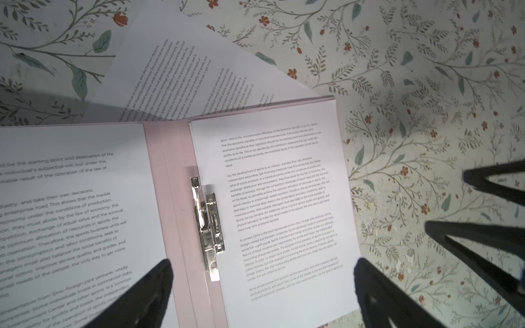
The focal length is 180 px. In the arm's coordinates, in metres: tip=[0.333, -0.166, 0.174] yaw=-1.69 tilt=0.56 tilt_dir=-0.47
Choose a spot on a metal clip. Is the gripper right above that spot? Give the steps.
Metal clip: pixel (207, 224)
Spot straight below the gripper: (235, 212)
Error right in the picture: about -0.037 m
Error up in the picture: about -0.012 m
Picture right, in the arm's axes = (cos(yaw), sin(yaw)) = (cos(-1.69), sin(-1.69)) = (-0.119, -0.993)
Picture up, in the arm's axes = (-sin(yaw), cos(yaw)) = (0.993, -0.119)
Move = error right * picture right + error up * picture up = -0.037 * (-0.119, -0.993) + (-0.012) * (0.993, -0.119) = (-0.008, 0.038) m
Target = tip + move = (0.333, -0.166) + (-0.008, 0.038) = (0.325, -0.128) m
Distance to move = sqrt((-0.008)^2 + 0.038^2) = 0.039 m
Lined up (within 0.02 m)? 0.039 >= 0.02, so no
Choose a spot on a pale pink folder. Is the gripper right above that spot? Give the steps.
Pale pink folder: pixel (170, 198)
Spot straight below the gripper: (235, 212)
Error right in the picture: about -0.082 m
Error up in the picture: about 0.020 m
Picture right, in the arm's axes = (cos(yaw), sin(yaw)) = (cos(-1.69), sin(-1.69)) = (-0.119, -0.993)
Picture up, in the arm's axes = (-sin(yaw), cos(yaw)) = (0.993, -0.119)
Move = error right * picture right + error up * picture up = -0.082 * (-0.119, -0.993) + 0.020 * (0.993, -0.119) = (0.030, 0.079) m
Target = tip + move = (0.333, -0.166) + (0.030, 0.079) = (0.363, -0.087) m
Distance to move = sqrt(0.030^2 + 0.079^2) = 0.085 m
Lined up (within 0.02 m)? 0.085 >= 0.02, so no
